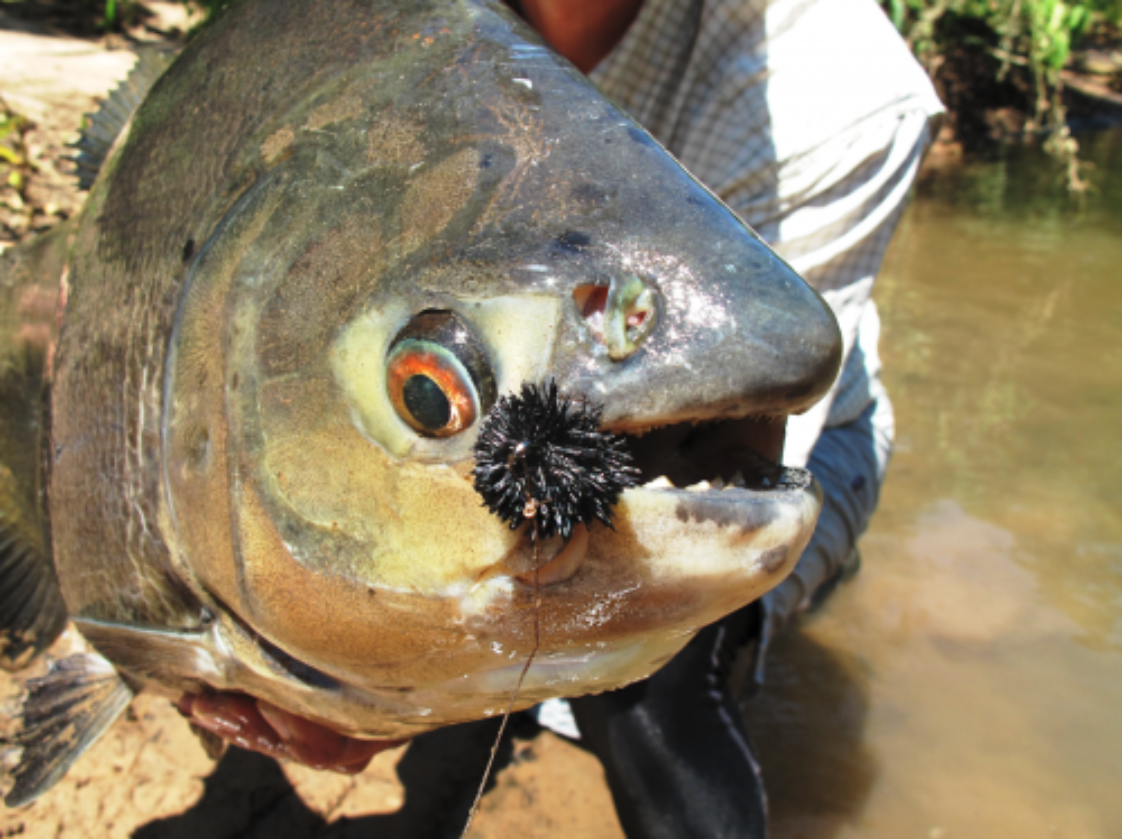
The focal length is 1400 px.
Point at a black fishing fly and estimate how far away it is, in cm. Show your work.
Location: (550, 463)
Opposite edges: (481, 427), (618, 496)
Size in pixels = sqrt((618 - 481)^2 + (496 - 427)^2) = 153 px
Physical size: about 2.7 cm
Depth = focal length * physical size / size in pixels = 1400 * 2.7 / 153 = 24.7 cm
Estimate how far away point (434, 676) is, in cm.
29.3
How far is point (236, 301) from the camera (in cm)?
29.7
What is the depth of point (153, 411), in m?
0.328
